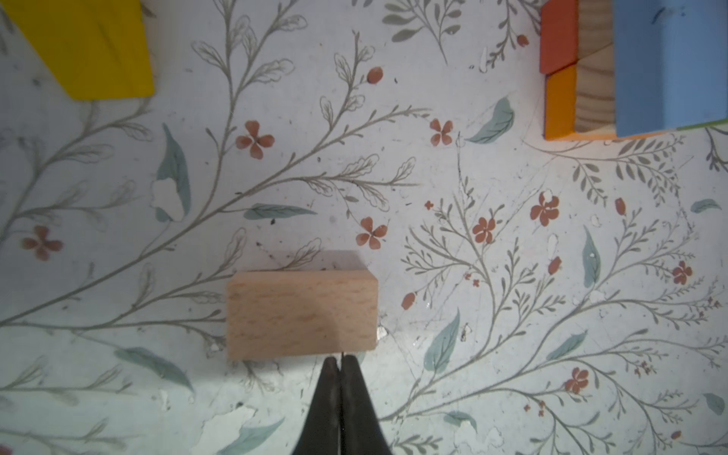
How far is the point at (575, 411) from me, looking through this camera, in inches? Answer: Roughly 5.8 in
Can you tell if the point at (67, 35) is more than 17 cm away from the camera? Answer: No
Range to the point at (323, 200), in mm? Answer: Roughly 112 mm
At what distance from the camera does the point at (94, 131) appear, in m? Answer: Roughly 0.096 m
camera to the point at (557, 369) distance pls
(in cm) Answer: Roughly 14.2 cm
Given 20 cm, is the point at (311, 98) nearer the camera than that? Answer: Yes
